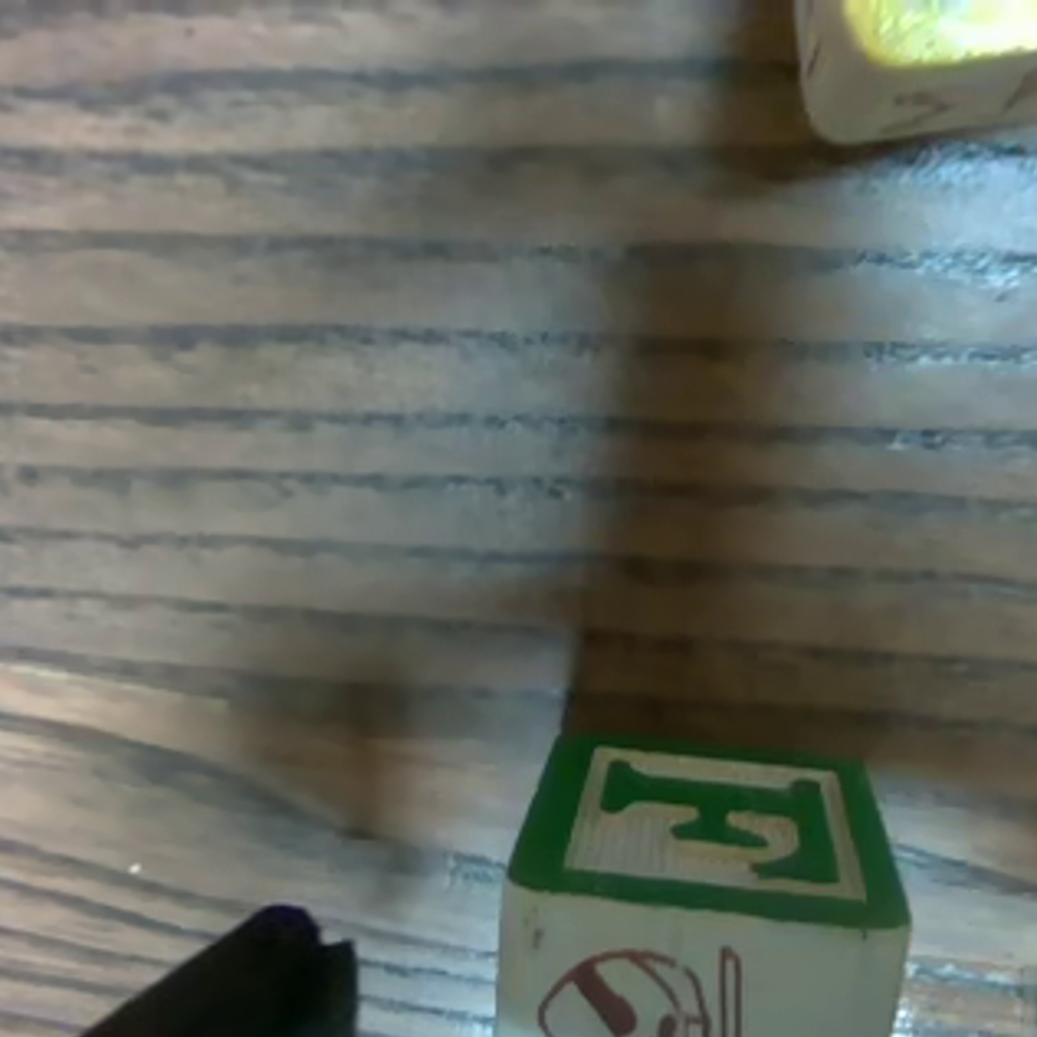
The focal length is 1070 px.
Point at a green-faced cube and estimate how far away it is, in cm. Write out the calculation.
Location: (703, 897)
Edge pixels: (502, 957), (902, 973)
Apparent span = √((902 - 502)² + (973 - 957)²) = 400 px
True span ≈ 2.9 cm
Distance = focal length · true span / apparent span = 1070 · 2.9 / 400 = 7.8 cm
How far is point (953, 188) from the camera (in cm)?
9.0
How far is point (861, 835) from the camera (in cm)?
8.9
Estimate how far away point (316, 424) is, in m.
0.10
